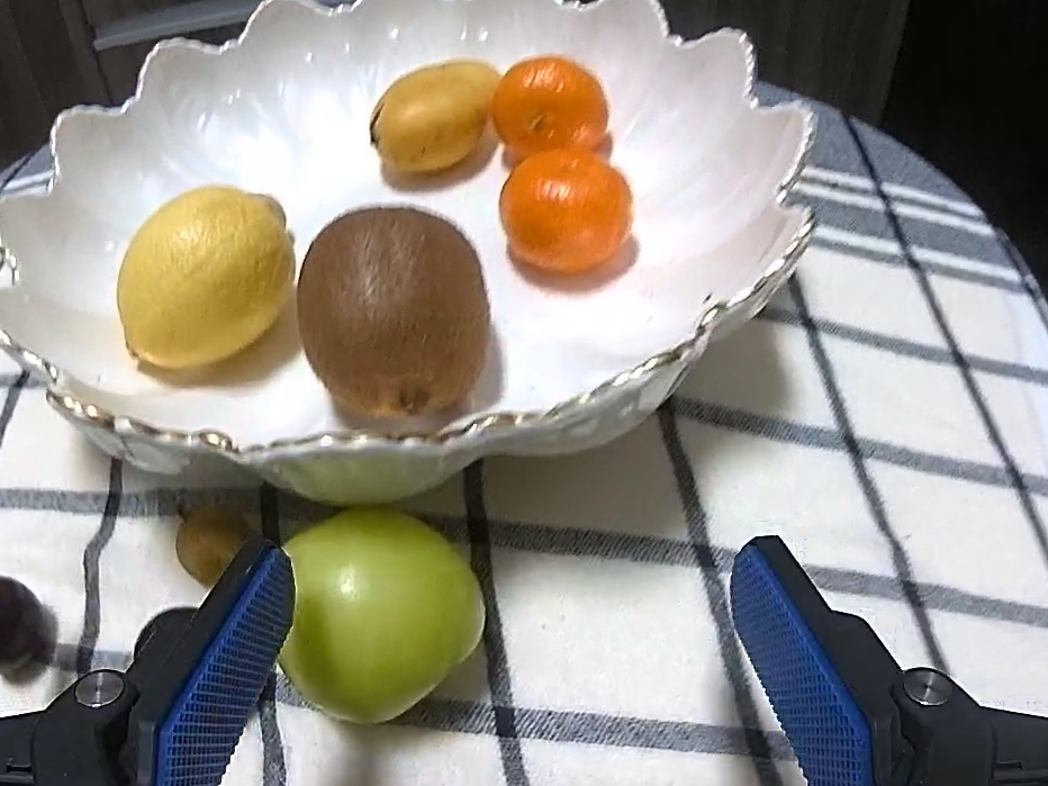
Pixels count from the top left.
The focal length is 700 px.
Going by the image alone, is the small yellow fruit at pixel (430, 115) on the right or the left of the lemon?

right

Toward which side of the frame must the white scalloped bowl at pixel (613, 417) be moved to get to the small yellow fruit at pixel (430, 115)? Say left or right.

left

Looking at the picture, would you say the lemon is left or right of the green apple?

left

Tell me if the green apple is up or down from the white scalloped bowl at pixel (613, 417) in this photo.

down

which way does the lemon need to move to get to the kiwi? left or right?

right

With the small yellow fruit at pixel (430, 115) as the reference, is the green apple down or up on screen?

down

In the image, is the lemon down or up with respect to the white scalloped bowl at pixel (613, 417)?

up

